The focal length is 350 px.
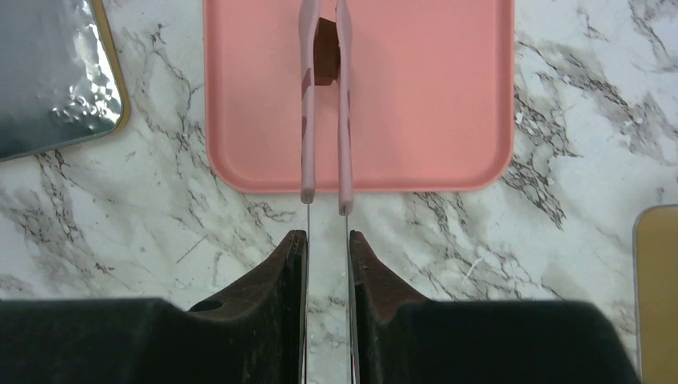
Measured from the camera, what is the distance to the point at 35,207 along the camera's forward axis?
0.257 m

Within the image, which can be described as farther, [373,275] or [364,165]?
[364,165]

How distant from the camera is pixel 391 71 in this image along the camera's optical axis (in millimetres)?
257

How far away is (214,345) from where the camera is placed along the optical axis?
1.73 inches

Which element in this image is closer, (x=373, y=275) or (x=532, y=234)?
(x=373, y=275)

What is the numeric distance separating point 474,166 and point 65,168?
12.07 inches

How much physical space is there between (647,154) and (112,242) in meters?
0.417

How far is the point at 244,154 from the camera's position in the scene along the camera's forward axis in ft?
0.843

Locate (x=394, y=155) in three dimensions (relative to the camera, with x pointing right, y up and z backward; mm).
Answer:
(40, 29, -260)

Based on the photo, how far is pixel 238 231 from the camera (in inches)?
10.29

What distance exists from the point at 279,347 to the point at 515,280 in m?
0.251

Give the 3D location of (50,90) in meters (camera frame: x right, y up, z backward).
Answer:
(-0.212, 0.076, -0.251)

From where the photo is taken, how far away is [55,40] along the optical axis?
0.817 feet

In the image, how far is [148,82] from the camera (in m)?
0.255

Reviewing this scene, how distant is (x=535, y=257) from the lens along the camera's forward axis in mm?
269

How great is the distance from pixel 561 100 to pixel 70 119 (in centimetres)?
36.8

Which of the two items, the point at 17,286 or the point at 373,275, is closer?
the point at 373,275
